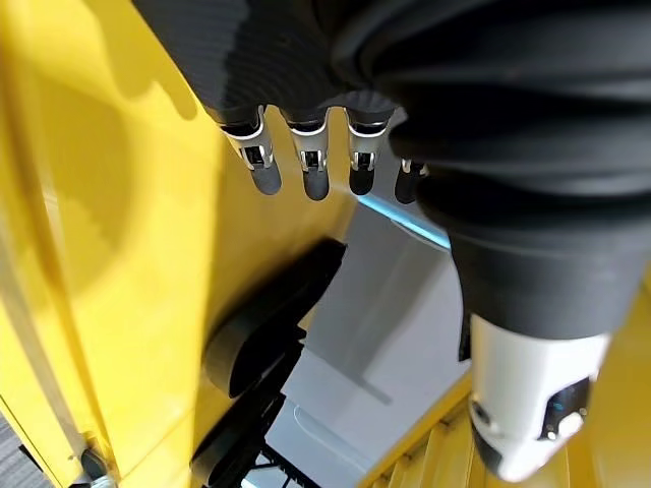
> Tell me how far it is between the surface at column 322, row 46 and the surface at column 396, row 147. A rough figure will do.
approximately 3 cm
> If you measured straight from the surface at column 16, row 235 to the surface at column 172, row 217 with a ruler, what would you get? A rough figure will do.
approximately 8 cm
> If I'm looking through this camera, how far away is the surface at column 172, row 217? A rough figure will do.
approximately 21 cm
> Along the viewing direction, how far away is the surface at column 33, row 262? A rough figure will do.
approximately 15 cm
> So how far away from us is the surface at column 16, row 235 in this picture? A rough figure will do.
approximately 14 cm
